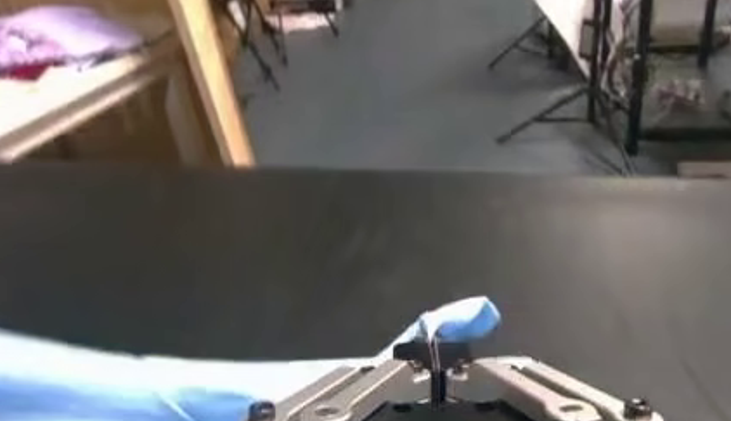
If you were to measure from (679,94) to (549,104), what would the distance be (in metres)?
0.560

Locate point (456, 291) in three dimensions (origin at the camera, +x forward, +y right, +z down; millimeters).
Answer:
(359, 58, 52)

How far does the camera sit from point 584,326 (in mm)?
316

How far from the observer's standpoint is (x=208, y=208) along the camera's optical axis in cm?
49.9

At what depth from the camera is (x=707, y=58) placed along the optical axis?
9.248 ft

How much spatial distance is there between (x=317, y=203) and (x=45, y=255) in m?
0.221

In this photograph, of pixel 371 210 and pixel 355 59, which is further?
pixel 355 59

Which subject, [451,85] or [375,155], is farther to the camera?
[451,85]

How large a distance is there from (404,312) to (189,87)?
1.004m

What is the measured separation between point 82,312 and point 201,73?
0.707 meters

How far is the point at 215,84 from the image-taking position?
3.696 ft

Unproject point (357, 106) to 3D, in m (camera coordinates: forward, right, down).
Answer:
(2.993, -0.035, -0.541)

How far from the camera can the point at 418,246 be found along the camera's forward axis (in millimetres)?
406

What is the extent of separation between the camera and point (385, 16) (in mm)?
4571

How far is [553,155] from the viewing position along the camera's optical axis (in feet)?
7.250

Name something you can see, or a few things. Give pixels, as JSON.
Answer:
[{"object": "T-shirt", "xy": [463, 316]}]

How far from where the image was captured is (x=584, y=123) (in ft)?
7.839

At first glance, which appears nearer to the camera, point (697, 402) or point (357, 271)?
point (697, 402)
